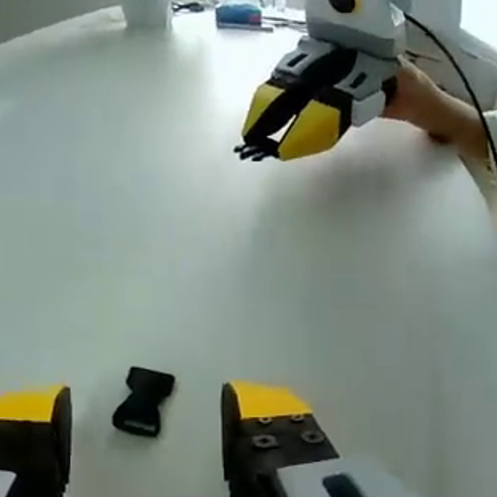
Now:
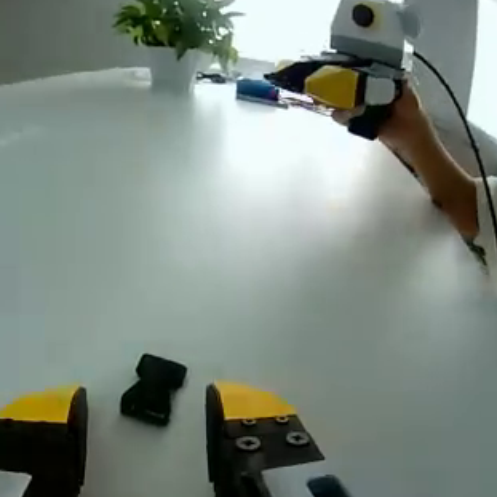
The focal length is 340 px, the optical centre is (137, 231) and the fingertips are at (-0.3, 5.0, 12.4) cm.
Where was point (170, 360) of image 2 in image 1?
[157, 371]
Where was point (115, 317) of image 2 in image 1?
[105, 319]
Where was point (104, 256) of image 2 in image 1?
[90, 248]
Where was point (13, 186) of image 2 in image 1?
out of view
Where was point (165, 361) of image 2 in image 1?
[153, 373]
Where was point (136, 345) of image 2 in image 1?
[129, 353]
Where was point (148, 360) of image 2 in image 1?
[137, 373]
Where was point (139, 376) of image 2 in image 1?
[131, 388]
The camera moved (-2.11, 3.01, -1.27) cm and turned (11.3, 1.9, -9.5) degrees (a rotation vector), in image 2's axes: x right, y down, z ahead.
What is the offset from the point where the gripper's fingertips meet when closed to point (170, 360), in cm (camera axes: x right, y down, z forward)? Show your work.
Match in image 1: (157, 371)
Lens distortion: small
With the camera's turn undone = (157, 371) rotated by (-11.3, -1.9, 9.5) degrees = (115, 458)
Disparity in y = 458 − 360 = 98 px
Pixels from centre = 458 − 231 = 227 px
Depth = (focal length × move down − pixels from centre × move ahead) / disparity = (340 × 3.01 − 227 × (-1.27)) / 98 = (1023.4 − (-288.29)) / 98 = 1311.69 / 98 = 13.4 cm
Right of the camera ≈ 1.4 cm
Down from the camera ≈ 5.4 cm
From the fingertips = (right, down, depth) − fingertips = (1.4, 5.4, 13.4) − (-0.3, 5.0, 12.4) = (1.7, 0.4, 1.0) cm
Between the fingers? maybe
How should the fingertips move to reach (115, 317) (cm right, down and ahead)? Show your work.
Match in image 1: (105, 319)
Lens distortion: small
With the camera's turn undone = (105, 319) rotated by (-11.3, -1.9, 9.5) degrees = (70, 387)
Disparity in y = 387 − 317 = 70 px
Pixels from centre = 387 − 231 = 156 px
Depth = (focal length × move down − pixels from centre × move ahead) / disparity = (340 × 3.01 − 156 × (-1.27)) / 70 = (1023.4 − (-198.12)) / 70 = 1221.52 / 70 = 17.5 cm
Right of the camera = (x − centre x) × depth / focal length = (115 − 137) × 17.5 / 340 = -1.1 cm
Down from the camera = (y − centre y) × depth / focal length = (317 − 231) × 17.5 / 340 = 4.4 cm
From the fingertips = (right, down, depth) − fingertips = (-1.1, 4.4, 17.5) − (-0.3, 5.0, 12.4) = (-0.8, -0.6, 5.1) cm
Between the fingers? no
